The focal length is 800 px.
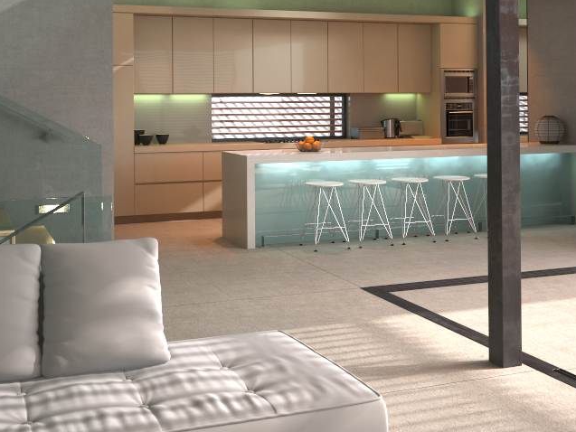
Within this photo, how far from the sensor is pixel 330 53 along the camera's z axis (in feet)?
34.0

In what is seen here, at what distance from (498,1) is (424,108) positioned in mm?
7094

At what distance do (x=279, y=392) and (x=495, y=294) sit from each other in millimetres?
1916

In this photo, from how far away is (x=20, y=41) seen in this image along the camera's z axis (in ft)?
22.2

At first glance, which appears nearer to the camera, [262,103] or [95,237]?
[95,237]

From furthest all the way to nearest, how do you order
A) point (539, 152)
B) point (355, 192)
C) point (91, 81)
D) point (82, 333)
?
point (539, 152) > point (355, 192) > point (91, 81) > point (82, 333)

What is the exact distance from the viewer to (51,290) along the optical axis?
3.11m

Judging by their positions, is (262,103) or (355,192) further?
(262,103)

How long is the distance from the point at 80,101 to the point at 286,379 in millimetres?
4670

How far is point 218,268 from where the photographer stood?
692cm

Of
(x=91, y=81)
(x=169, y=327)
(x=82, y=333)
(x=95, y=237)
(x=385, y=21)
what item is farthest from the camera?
(x=385, y=21)

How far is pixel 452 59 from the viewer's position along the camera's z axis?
10.8 metres

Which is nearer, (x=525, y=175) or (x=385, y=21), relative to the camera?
(x=525, y=175)

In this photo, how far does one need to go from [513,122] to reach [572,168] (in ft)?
18.1

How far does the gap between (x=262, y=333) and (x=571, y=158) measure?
22.1ft

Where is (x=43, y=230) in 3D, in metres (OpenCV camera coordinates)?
(-1.13, 0.07, 3.71)

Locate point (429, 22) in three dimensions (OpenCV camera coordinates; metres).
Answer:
(1.92, -2.60, 10.62)

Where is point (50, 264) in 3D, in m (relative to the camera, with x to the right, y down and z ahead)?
(-0.92, 0.19, 3.13)

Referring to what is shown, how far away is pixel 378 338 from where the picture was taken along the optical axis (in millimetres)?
4954

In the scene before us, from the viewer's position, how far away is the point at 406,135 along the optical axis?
11.2m

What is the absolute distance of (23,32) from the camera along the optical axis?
266 inches

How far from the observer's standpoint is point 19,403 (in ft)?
9.23

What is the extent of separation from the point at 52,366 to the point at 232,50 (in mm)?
7265
